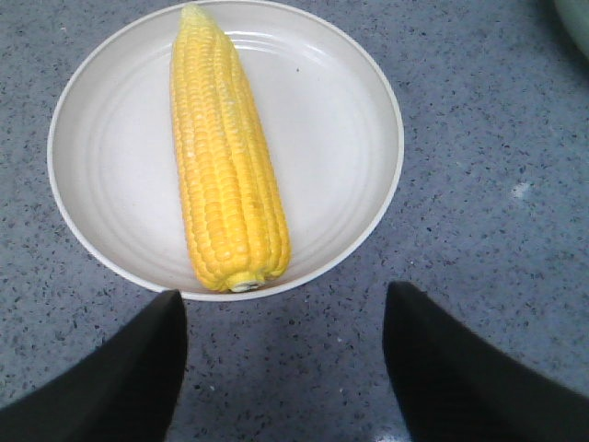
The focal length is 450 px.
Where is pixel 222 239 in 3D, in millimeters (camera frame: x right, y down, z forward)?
(-28, 17, 200)

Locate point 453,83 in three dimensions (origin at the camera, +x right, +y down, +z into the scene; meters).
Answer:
(0.112, -0.078, 0.302)

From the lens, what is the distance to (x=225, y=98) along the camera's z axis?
9.22 inches

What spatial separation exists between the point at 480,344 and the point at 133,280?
17.0 centimetres

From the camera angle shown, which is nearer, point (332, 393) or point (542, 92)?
point (332, 393)

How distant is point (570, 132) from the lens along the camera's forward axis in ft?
0.939

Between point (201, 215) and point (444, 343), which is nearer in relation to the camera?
point (444, 343)

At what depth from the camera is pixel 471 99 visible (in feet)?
0.973

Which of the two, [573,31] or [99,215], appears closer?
[99,215]

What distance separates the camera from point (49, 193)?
263 mm

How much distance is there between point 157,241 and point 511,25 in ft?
0.933

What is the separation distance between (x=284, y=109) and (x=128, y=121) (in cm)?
9.6

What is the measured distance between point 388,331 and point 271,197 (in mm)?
115

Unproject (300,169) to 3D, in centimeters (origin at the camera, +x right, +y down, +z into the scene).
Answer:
(0.9, -1.8, 26.7)

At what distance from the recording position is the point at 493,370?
0.076m

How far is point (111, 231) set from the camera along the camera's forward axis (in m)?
0.243

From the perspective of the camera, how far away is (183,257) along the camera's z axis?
0.784ft

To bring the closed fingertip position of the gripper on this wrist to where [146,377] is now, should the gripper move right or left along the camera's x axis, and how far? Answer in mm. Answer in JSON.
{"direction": "left", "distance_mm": 27}

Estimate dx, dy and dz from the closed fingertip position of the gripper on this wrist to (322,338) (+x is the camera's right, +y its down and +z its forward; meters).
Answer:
(0.019, 0.040, 0.111)

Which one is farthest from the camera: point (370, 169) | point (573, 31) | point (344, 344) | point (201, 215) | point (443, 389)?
point (573, 31)

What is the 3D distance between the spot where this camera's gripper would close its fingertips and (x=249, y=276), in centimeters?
8.5

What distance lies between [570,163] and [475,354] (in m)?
0.245

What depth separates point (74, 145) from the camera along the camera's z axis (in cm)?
25.7

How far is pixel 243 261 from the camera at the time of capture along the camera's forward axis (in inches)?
7.78

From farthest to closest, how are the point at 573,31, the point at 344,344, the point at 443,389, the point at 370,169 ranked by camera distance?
1. the point at 573,31
2. the point at 370,169
3. the point at 344,344
4. the point at 443,389

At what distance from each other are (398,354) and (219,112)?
0.157m

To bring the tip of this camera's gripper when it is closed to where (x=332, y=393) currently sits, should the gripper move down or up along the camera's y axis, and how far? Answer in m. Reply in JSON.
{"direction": "down", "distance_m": 0.063}
